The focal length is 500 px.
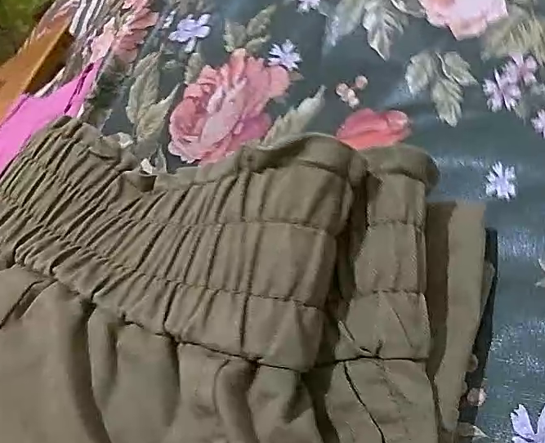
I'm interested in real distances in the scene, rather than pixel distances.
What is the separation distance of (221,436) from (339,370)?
0.033 metres

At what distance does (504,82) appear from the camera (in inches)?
6.24

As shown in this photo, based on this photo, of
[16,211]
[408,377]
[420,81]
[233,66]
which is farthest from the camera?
[233,66]

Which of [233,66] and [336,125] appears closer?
[336,125]

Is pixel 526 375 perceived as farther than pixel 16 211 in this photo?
No

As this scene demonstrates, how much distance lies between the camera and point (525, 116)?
0.150m

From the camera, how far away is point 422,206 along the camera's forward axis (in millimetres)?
134

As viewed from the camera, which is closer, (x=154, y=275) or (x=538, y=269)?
(x=538, y=269)

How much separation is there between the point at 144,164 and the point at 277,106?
78mm

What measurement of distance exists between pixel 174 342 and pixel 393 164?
0.261ft

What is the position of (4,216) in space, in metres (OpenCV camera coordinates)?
(-0.118, -0.010, 0.202)

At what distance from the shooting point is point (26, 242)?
190 mm

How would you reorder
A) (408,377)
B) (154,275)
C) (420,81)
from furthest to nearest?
(420,81) → (154,275) → (408,377)

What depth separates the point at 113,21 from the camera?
0.497m

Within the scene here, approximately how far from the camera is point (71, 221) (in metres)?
0.187

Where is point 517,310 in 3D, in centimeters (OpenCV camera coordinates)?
(6.5, 2.2, 12.2)

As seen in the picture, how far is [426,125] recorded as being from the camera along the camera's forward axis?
0.165m

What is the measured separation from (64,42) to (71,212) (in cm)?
74.1

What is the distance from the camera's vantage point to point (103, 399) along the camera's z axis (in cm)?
13.1

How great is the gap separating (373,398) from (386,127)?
99mm

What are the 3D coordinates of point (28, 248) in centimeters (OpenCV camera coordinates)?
(-9.8, 0.5, 18.6)

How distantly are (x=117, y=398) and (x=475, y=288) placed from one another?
0.103 meters

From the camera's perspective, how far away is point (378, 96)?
0.179 meters
